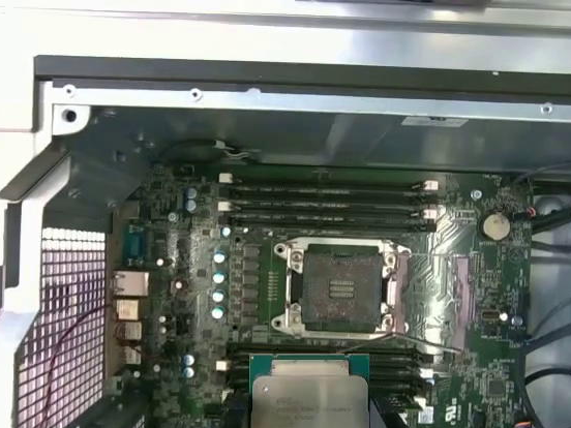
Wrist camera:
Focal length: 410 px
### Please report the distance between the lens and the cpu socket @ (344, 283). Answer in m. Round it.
Approx. 0.31 m.

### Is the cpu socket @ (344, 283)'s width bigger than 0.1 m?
No.

